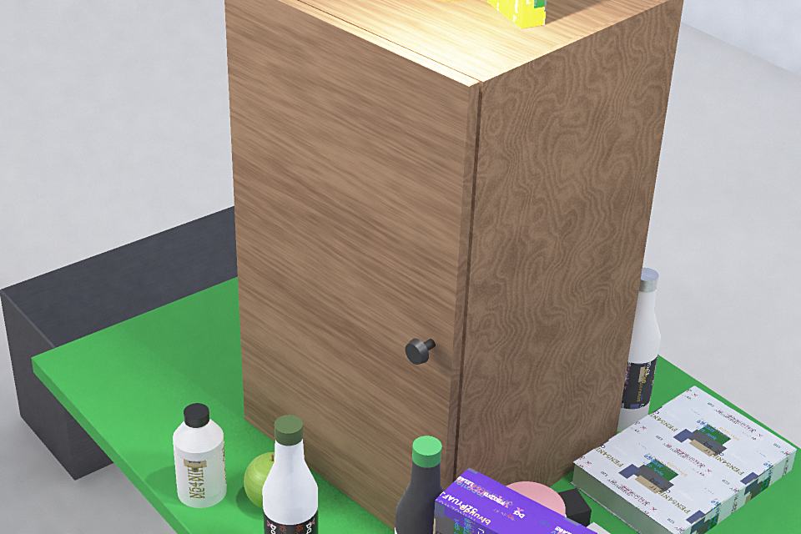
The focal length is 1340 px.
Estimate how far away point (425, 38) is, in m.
1.290
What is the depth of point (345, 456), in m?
1.606
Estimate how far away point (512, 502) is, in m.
1.347
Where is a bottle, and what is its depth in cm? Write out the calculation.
Pixel: (420, 489)
Opposite edges: (409, 484), (441, 492)
Size in the image = √((441 − 409)² + (492 − 484)²) = 33 px
Actual size ≈ 3.5 cm
Depth = focal length × actual size ÷ size in the image = 1340 × 3.5 ÷ 33 = 142.1 cm
